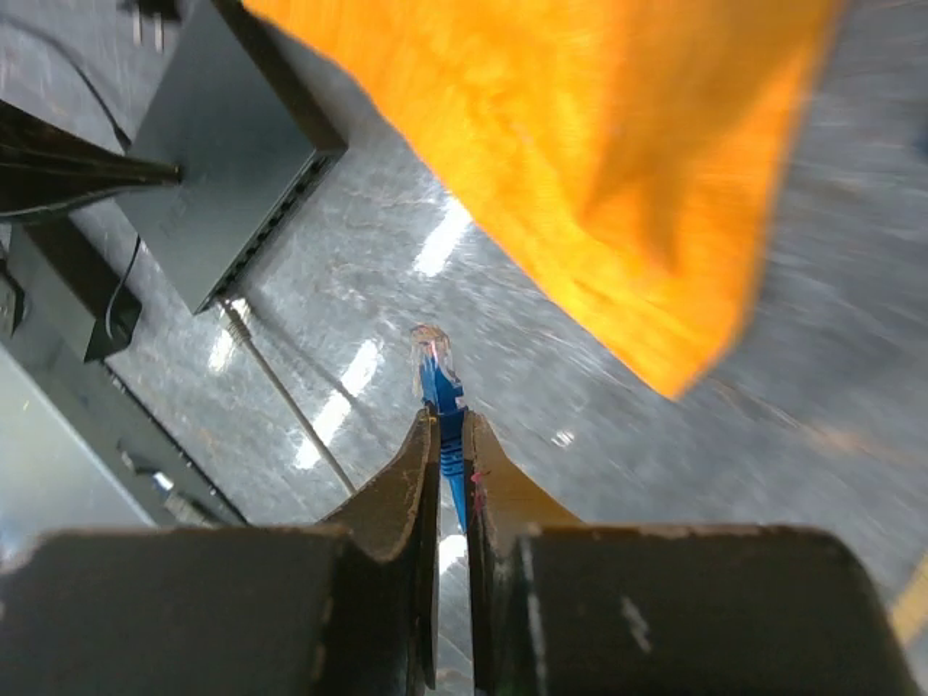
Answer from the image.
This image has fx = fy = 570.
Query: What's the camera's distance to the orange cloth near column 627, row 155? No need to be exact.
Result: 187 millimetres
